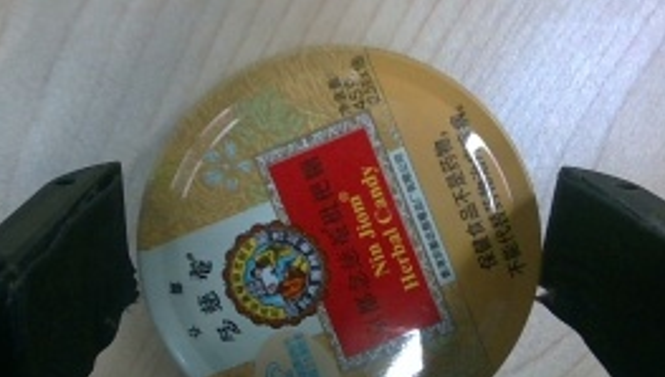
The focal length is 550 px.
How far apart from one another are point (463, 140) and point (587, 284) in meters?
0.030

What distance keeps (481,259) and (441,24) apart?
0.183ft

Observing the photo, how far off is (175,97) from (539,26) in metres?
0.078

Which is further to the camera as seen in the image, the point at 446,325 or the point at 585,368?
the point at 585,368

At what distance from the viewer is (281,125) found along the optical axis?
0.264 feet

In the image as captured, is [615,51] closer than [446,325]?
No

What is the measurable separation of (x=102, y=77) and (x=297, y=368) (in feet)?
0.242

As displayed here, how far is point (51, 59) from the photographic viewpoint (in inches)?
4.44

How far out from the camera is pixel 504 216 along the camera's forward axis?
0.084m

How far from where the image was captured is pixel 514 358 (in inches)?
4.81

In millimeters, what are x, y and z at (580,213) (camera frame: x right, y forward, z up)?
(38, 89, -4)

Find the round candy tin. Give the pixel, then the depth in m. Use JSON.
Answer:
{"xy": [337, 244], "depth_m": 0.082}

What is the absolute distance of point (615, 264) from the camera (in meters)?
0.082

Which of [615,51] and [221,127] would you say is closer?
[221,127]

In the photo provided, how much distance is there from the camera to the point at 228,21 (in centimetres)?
11.4

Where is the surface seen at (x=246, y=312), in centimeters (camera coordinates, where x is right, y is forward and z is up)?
(-1.3, 8.3, -1.9)

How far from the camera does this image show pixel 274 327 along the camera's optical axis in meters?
0.083

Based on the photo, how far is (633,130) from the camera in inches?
4.76
